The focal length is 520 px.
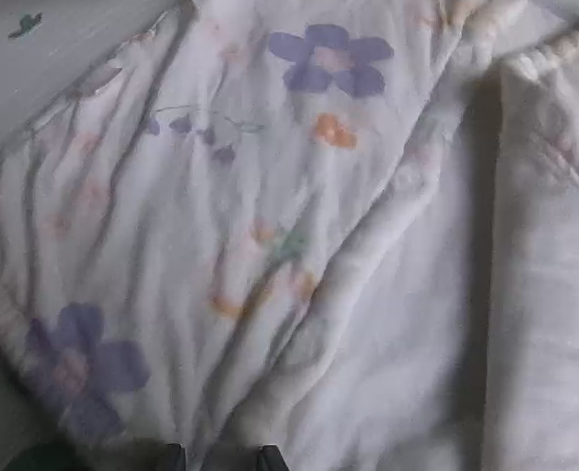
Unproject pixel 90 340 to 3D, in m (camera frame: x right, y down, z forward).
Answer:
(-0.069, 0.036, 0.172)

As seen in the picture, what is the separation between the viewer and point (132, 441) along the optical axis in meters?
0.157

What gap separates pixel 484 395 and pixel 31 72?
28.1 centimetres

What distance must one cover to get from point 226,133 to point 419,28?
11.4cm

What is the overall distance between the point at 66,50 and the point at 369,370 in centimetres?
24.2

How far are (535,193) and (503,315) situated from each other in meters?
0.049

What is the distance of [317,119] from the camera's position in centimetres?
21.2

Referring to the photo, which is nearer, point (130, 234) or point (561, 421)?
point (561, 421)

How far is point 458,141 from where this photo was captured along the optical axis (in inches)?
8.39

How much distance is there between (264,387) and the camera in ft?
0.546

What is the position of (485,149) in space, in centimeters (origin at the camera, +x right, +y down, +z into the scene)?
(8.2, -3.8, 21.1)

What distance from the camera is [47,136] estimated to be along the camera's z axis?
0.219 meters

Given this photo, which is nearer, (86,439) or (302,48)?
(86,439)

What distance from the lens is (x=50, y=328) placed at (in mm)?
175

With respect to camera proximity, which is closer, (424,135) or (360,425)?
(360,425)

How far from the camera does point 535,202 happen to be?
181mm

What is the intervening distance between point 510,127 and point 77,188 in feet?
0.577

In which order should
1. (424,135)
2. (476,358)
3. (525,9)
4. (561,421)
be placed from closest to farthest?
(561,421) < (476,358) < (424,135) < (525,9)

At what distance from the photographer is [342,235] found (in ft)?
0.622

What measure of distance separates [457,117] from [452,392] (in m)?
0.117

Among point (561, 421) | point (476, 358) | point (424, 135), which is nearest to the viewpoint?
point (561, 421)

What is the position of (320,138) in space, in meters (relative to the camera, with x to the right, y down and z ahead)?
(0.013, -0.038, 0.207)

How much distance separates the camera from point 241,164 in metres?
0.205
